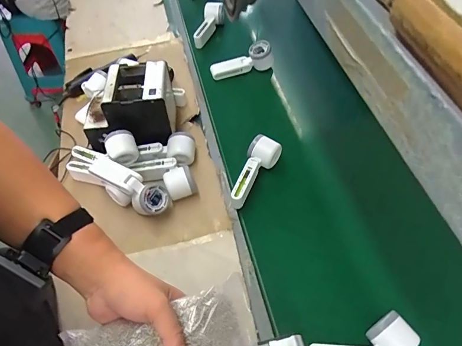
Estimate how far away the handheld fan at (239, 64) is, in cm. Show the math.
Opposite edges: (210, 67), (272, 54)
Real span ≈ 16.5 cm
Span in the image = √((272 − 210)² + (67 − 54)²) = 63 px
Focal length ≈ 360 px
Distance from the camera = focal length × real span ÷ span in the image = 360 × 16.5 ÷ 63 = 94.3 cm
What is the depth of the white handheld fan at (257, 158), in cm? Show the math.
Opposite edges: (270, 138), (235, 209)
Real span ≈ 15.7 cm
Span in the image = √((270 − 235)² + (209 − 138)²) = 79 px
Distance from the camera = focal length × real span ÷ span in the image = 360 × 15.7 ÷ 79 = 71.5 cm
